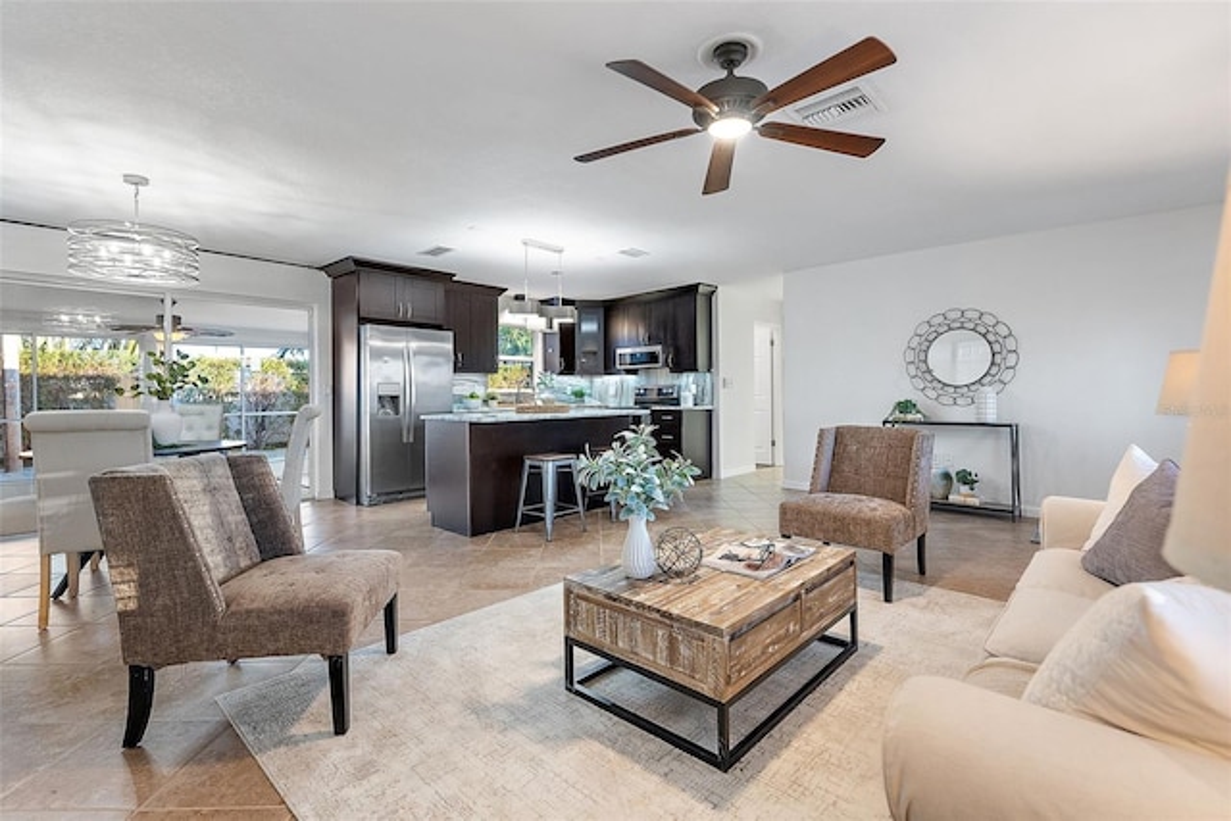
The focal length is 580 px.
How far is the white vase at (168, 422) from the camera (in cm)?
391.2
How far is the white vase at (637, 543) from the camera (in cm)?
210.4
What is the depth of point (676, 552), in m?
2.186
